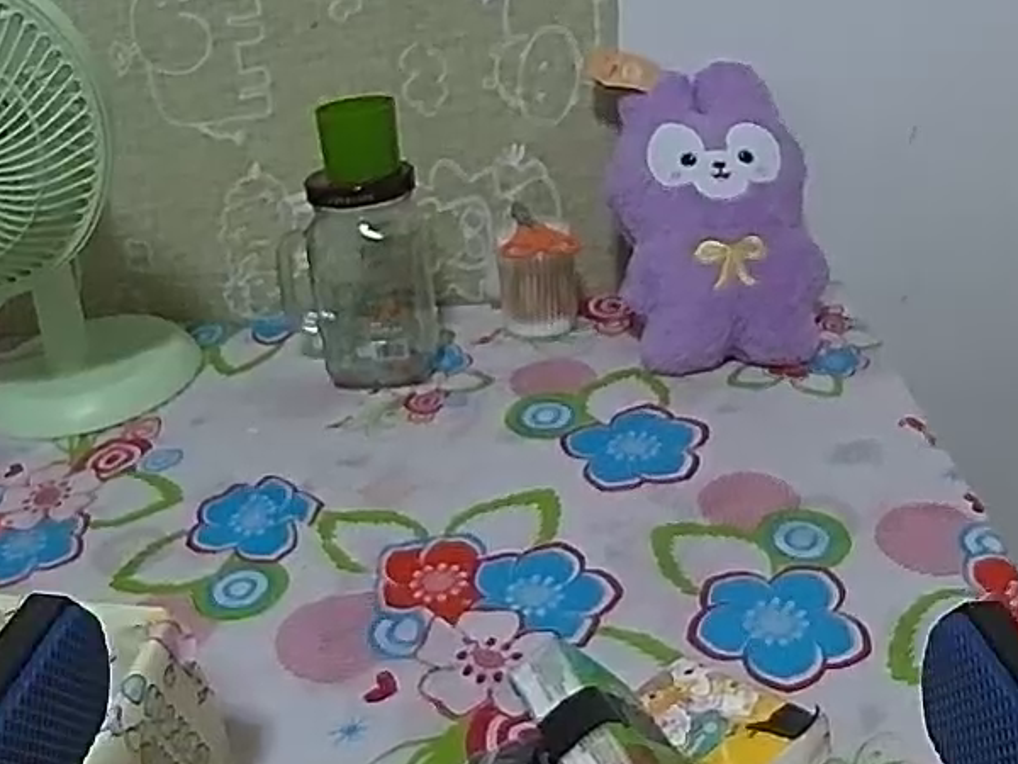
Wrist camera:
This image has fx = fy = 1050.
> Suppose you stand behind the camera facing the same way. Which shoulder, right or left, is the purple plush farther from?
left
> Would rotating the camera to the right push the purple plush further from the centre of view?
no
